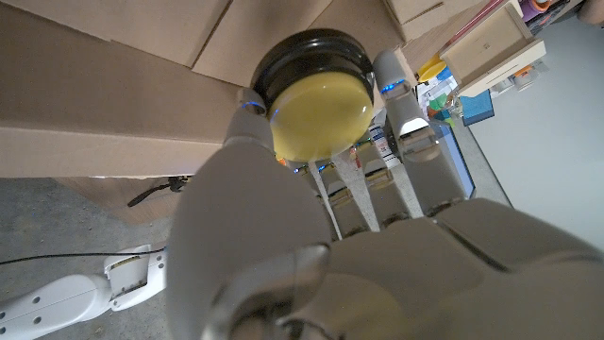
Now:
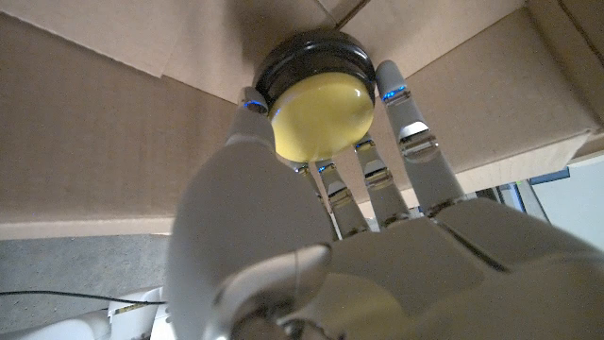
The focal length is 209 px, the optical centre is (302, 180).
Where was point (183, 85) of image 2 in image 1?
[129, 47]
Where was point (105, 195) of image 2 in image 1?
[89, 118]
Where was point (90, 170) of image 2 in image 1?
[74, 102]
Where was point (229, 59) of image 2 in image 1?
[161, 22]
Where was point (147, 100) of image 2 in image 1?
[103, 57]
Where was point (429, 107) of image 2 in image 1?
hidden
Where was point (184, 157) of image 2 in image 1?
[140, 98]
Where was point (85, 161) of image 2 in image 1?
[70, 96]
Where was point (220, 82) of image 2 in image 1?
[158, 43]
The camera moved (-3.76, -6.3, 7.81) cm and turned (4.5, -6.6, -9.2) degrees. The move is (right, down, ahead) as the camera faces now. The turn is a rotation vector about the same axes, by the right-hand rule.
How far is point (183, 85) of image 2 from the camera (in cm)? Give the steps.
Match in image 1: (129, 47)
Lens distortion: small, but non-square pixels can throw off triangulation
Estimated depth ~ 15.8 cm
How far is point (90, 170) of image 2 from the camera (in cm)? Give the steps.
Match in image 1: (74, 102)
Lens distortion: small, but non-square pixels can throw off triangulation
Estimated depth ~ 10.6 cm
